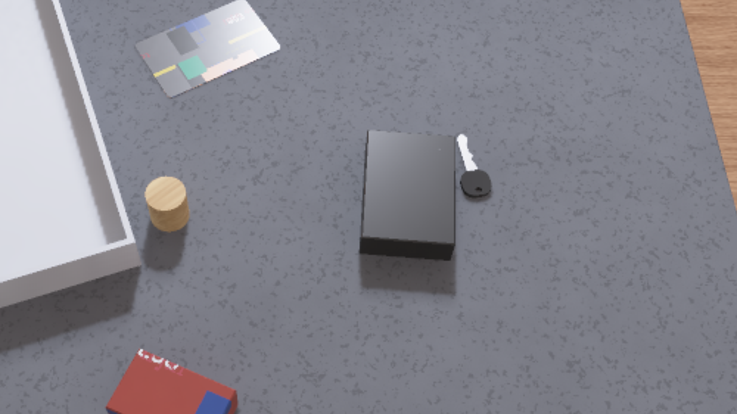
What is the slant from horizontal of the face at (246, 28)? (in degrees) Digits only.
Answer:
0
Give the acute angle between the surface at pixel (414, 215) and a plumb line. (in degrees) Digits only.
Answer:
90
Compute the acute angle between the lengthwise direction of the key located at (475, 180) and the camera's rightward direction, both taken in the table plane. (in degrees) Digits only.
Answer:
78
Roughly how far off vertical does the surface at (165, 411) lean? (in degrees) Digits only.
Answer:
90
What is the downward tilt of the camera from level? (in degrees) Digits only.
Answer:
58
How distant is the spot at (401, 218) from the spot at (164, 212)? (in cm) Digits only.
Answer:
14
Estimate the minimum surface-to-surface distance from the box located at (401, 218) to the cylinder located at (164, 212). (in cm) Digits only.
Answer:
11
